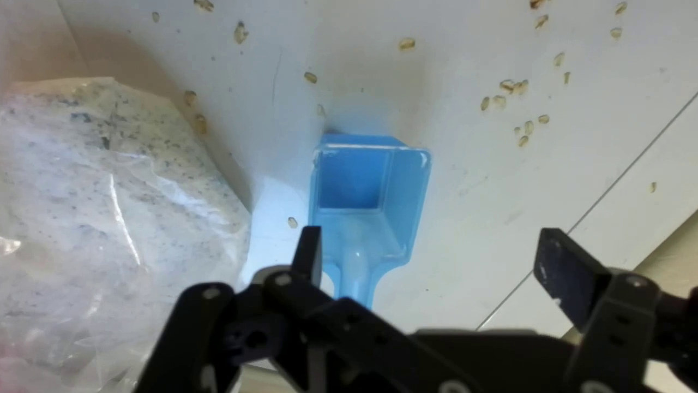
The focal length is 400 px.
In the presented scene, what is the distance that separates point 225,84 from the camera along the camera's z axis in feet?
0.71

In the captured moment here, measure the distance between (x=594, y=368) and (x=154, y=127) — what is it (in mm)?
200

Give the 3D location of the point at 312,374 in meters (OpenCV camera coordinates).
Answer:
(-0.010, 0.043, 0.098)

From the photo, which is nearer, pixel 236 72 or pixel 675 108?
pixel 236 72

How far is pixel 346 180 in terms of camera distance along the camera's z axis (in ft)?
0.84

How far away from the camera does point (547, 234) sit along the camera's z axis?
0.499ft

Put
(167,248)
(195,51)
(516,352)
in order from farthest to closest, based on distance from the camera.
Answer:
1. (167,248)
2. (195,51)
3. (516,352)

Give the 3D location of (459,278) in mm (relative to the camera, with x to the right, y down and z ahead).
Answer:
(86, 64, 321)

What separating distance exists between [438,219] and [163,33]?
203mm

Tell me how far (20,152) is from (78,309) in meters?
0.11

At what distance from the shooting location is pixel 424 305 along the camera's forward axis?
333 millimetres

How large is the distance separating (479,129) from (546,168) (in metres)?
0.06

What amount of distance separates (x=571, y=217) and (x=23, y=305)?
38.4 centimetres

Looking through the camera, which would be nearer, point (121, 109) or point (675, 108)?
point (121, 109)

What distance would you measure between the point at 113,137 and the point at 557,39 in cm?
24.3

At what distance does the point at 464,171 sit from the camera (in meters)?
0.27

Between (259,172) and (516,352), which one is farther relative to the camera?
(259,172)

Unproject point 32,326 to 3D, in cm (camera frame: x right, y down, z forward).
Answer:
(-20.6, 8.3, 25.9)

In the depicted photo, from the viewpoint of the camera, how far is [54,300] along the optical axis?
251mm

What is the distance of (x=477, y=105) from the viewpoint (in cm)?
24.4

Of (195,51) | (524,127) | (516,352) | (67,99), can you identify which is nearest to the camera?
(516,352)

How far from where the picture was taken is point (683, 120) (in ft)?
0.90

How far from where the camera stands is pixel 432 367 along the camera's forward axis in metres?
0.07
